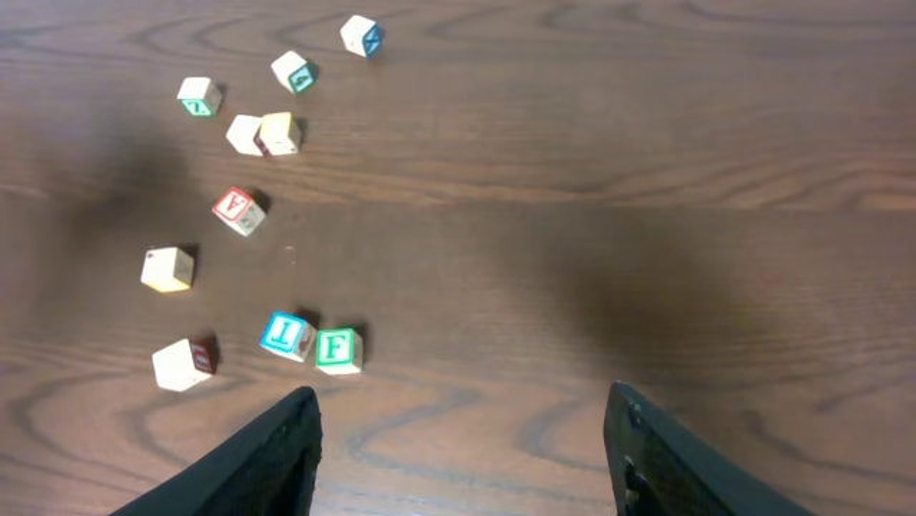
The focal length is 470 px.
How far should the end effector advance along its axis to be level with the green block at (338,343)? About 23.8 cm.
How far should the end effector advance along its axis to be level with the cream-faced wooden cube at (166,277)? About 29.6 cm.
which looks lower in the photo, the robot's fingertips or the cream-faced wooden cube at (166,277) In the photo, the robot's fingertips appear lower than the cream-faced wooden cube at (166,277).
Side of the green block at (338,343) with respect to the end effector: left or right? Left, no doubt.
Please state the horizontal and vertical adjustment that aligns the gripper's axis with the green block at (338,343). Aligning the claw with the green block at (338,343) in gripper coordinates takes 9.4 cm to the left and 14.8 cm down.
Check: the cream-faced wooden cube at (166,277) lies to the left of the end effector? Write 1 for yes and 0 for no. 1
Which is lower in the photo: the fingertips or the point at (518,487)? In the photo, the point at (518,487) appears lower than the fingertips.
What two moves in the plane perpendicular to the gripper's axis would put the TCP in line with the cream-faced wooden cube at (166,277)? It's 26.0 cm to the left and 11.8 cm down in the gripper's frame.
